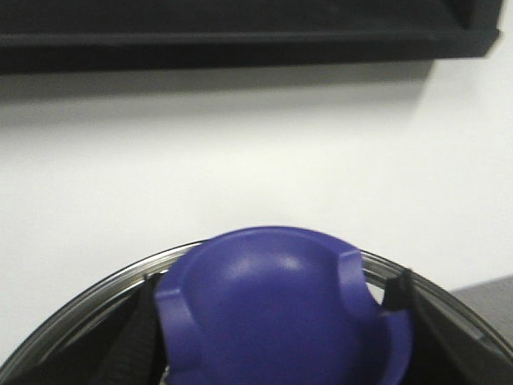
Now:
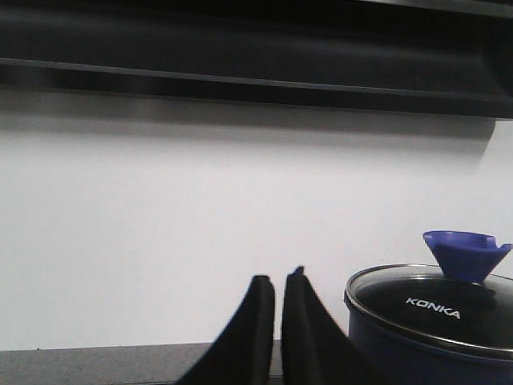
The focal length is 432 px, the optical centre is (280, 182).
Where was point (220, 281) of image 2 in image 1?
hidden
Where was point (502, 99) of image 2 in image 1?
[451, 33]
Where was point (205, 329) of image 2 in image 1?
hidden
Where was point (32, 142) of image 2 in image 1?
out of view
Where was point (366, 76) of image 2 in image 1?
[252, 7]
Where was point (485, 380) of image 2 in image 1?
out of view
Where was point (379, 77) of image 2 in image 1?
[273, 7]
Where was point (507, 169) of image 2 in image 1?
[448, 117]
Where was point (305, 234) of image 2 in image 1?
[190, 237]
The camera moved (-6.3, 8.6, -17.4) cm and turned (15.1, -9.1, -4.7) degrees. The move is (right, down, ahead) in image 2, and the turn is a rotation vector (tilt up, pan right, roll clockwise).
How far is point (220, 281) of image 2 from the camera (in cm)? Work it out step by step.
In image 1: hidden, so can't triangulate
Depth ≈ 55.1 cm
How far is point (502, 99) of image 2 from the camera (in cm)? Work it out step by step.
In image 1: (451, 33)
Lens distortion: small
With the camera's turn undone = (451, 33) rotated by (-15.1, 9.1, 4.7) degrees = (533, 163)
Parallax in y = 163 - 99 = 64 px
Pixels from centre = 163 - 182 = -19 px
Depth = (focal length × move down - pixels from centre × move ahead) / parallax = (432 × 8.6 - (-19) × (-17.4)) / 64 = (3715.2 - 330.6) / 64 = 3384.6 / 64 = 52.9 cm
